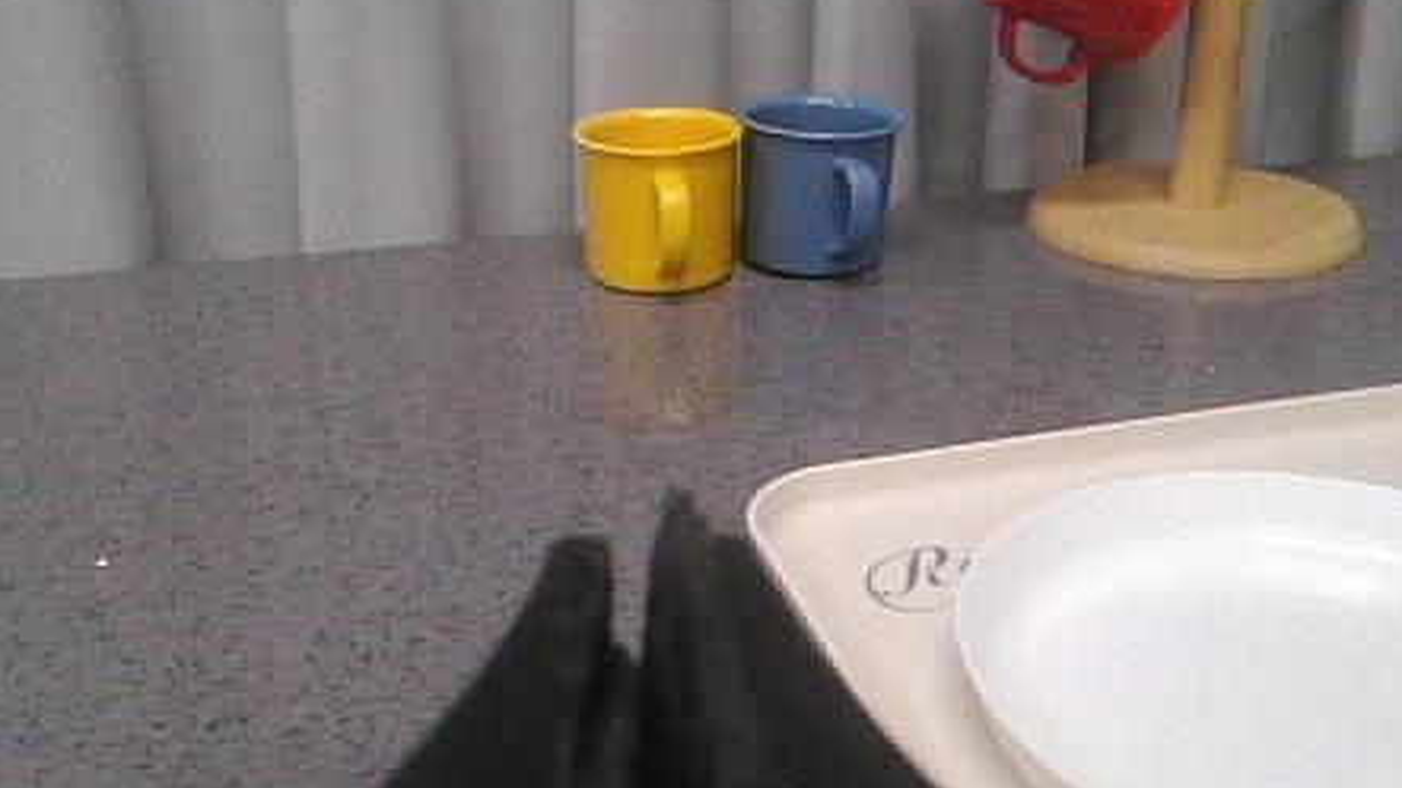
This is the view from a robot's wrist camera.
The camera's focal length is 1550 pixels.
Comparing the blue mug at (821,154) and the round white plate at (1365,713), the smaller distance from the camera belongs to the round white plate.
